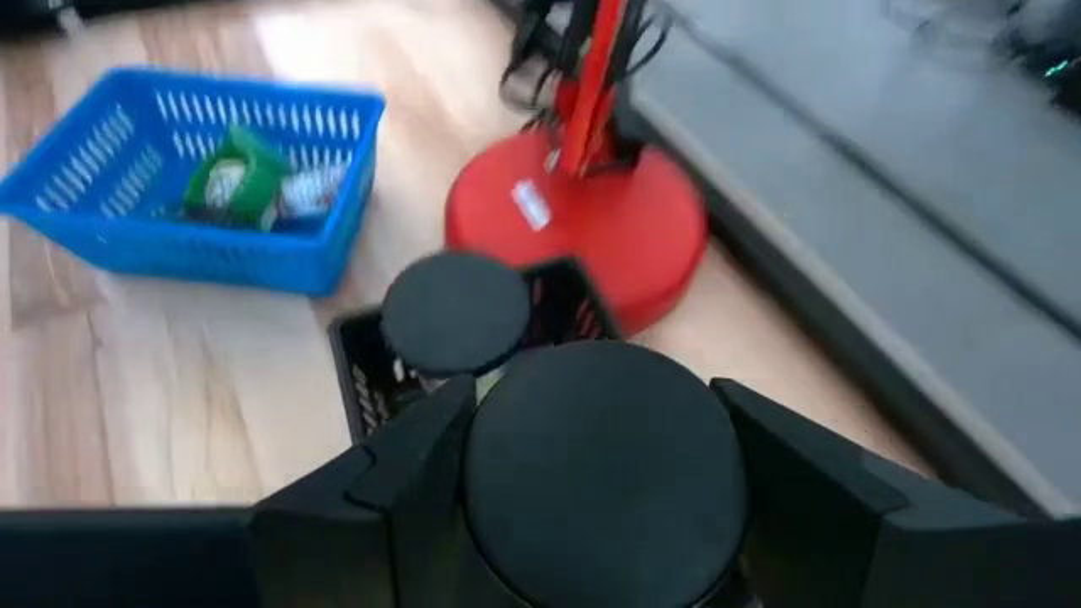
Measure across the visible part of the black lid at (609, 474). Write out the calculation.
Real size: about 4.3 cm
Endpoints: (465, 474), (744, 474)
Size in the image = 744 - 465 = 279 px
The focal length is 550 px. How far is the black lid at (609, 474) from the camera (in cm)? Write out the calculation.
Distance from the camera = focal length * real size / size in the image = 550 * 4.3 / 279 = 8.5 cm
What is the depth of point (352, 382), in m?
0.207
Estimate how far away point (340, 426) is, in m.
0.251
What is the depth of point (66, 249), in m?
0.269
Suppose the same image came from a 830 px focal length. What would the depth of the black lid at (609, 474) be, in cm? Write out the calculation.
Distance from the camera = focal length * real size / size in the image = 830 * 4.3 / 279 = 12.8 cm
